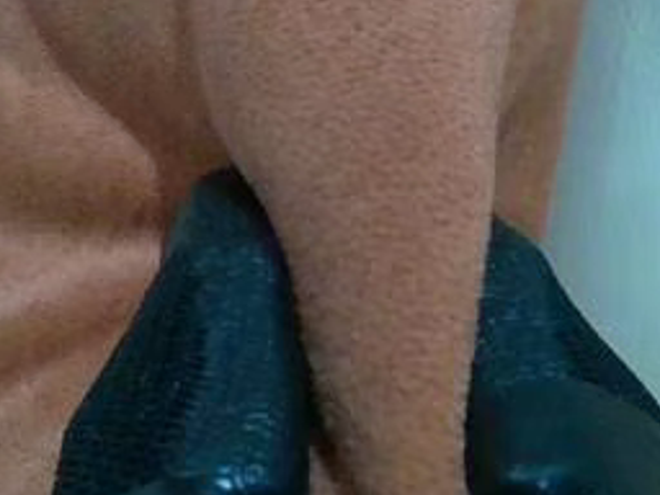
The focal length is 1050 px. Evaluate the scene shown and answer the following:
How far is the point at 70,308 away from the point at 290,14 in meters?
0.044

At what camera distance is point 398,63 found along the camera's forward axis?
0.072 metres

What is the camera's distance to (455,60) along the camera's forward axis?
73mm

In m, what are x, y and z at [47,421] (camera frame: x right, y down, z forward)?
(-0.028, 0.017, 0.102)

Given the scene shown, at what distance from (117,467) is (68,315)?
46 millimetres

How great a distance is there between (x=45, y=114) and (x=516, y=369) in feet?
0.213

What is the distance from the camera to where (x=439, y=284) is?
67mm

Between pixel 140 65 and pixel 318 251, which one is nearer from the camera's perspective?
pixel 318 251

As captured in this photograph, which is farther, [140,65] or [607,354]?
[140,65]

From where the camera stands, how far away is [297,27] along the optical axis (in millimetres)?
76

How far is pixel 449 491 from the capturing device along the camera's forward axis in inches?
2.58

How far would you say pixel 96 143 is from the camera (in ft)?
0.354

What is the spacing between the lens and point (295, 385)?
0.065 metres

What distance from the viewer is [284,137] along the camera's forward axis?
7.4 cm

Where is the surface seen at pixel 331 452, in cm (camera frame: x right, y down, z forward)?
(0.0, 1.3, 6.8)

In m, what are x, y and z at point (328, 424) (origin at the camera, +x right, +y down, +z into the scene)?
(0.000, 0.011, 0.068)

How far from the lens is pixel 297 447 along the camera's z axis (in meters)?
0.062
